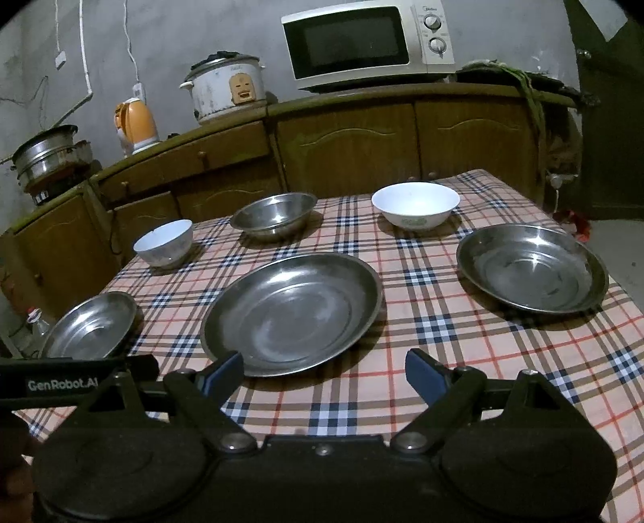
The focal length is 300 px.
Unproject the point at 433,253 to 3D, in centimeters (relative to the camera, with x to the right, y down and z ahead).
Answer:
(15.9, -4.2, 41.3)

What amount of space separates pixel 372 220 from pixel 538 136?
1.947 ft

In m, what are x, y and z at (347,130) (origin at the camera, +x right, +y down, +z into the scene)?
(0.064, -0.391, 0.707)

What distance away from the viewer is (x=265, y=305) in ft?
1.25

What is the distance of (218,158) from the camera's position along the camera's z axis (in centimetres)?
77.0

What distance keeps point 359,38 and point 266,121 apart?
354mm

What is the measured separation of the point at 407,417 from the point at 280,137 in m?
0.74

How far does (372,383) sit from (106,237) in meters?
1.19

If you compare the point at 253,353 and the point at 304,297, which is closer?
the point at 253,353

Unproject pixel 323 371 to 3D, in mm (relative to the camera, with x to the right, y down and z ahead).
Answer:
(0, 85, 276)

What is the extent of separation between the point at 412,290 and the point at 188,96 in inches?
53.49

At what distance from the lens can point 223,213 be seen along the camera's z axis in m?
0.90

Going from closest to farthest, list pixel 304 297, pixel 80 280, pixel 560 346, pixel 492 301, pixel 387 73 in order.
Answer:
pixel 560 346 → pixel 492 301 → pixel 304 297 → pixel 387 73 → pixel 80 280

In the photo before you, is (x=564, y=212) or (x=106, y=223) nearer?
(x=564, y=212)

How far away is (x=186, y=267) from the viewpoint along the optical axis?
527 mm

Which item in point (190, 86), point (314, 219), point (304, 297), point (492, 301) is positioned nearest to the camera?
point (492, 301)

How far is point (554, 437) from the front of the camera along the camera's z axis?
44mm

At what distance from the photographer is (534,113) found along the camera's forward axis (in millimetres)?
539

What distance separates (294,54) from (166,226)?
0.58 metres

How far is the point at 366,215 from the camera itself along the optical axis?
554mm

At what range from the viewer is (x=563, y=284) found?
0.29 meters

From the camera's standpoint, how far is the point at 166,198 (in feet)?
2.87

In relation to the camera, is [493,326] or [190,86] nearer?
[493,326]
